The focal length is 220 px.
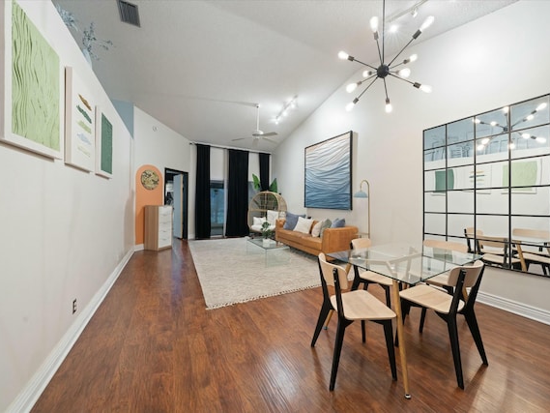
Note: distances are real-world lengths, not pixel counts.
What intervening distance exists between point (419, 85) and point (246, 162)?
6.19 metres

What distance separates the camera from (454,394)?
53.6 inches

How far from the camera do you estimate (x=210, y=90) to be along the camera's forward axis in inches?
184

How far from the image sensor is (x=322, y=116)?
17.9 ft

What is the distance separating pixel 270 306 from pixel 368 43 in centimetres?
413

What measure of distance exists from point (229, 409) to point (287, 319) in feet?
3.52

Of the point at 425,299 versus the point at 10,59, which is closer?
the point at 10,59

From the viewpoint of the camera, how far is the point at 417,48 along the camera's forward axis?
333 cm

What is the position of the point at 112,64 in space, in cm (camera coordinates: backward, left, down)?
(-383, 267, -235)

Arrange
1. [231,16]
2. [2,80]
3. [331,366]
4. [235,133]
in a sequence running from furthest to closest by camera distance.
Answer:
[235,133], [231,16], [331,366], [2,80]

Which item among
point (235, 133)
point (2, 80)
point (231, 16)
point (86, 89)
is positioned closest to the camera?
point (2, 80)

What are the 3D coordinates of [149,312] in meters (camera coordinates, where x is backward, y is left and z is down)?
(-2.43, 1.32, 1.13)

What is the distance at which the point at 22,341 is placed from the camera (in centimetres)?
129

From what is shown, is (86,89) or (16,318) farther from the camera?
(86,89)

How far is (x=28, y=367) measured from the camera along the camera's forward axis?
4.42ft

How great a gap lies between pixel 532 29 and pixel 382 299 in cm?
333

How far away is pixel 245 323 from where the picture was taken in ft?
7.28

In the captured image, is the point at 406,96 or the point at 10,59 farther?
the point at 406,96

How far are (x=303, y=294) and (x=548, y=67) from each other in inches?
141

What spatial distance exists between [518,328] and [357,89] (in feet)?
14.0

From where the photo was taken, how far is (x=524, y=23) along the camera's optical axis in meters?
2.30

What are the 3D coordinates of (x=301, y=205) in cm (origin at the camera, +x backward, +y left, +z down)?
(-637, -77, -3)

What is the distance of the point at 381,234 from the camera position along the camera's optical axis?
154 inches
